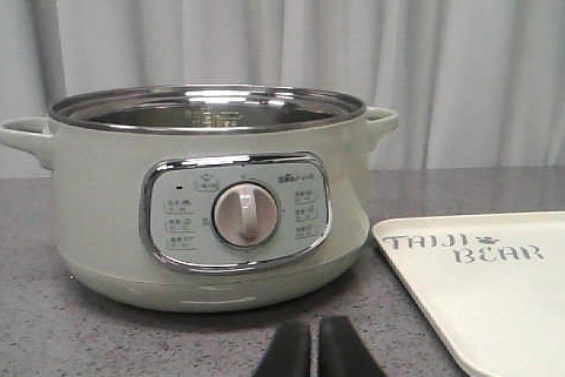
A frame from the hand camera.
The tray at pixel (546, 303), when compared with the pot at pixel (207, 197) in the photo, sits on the right.
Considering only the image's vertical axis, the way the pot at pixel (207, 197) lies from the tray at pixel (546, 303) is up.
